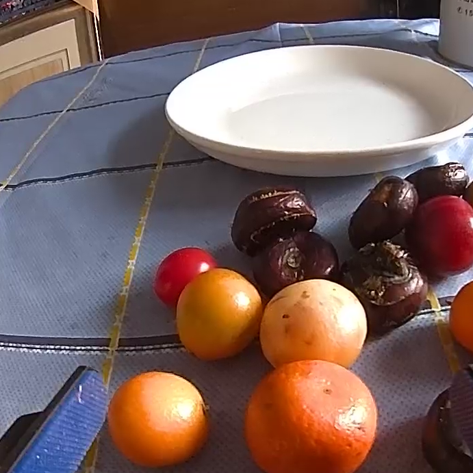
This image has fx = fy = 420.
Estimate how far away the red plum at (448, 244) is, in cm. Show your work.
Actual span ≈ 4.0 cm
Endpoints: (426, 199), (462, 272)
Apparent span = √((462 − 426)² + (272 − 199)²) = 81 px
Depth = focal length × actual span / apparent span = 420 × 4.0 / 81 = 20.7 cm
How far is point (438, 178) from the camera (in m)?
0.21
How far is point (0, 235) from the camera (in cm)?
26.7
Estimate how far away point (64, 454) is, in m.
0.08
